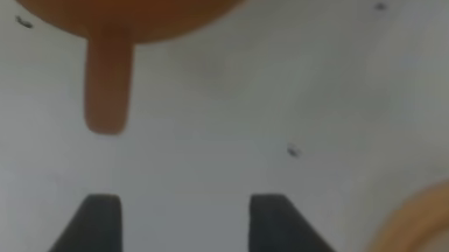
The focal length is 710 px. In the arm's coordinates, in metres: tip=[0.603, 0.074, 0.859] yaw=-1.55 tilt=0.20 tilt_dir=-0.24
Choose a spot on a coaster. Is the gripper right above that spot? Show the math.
Coaster: pixel (400, 242)
Spot straight below the gripper: (162, 63)
Error right in the picture ≈ 0.083 m
Error up in the picture ≈ -0.066 m
Picture right, in the arm's axes = (cos(yaw), sin(yaw)) = (cos(-1.55), sin(-1.55)) = (0.021, -1.000)
Picture up, in the arm's axes = (-sin(yaw), cos(yaw)) = (1.000, 0.021)
Move = error right × picture right + error up × picture up = 0.083 × (0.021, -1.000) + (-0.066) × (1.000, 0.021) = (-0.064, -0.084) m
New position = tip + move = (0.603, 0.074) + (-0.064, -0.084) = (0.539, -0.010) m
Distance to move = √((-0.064)² + (-0.084)²) = 0.106 m
Lined up (within 0.02 m)? 0.106 ≥ 0.02, so no
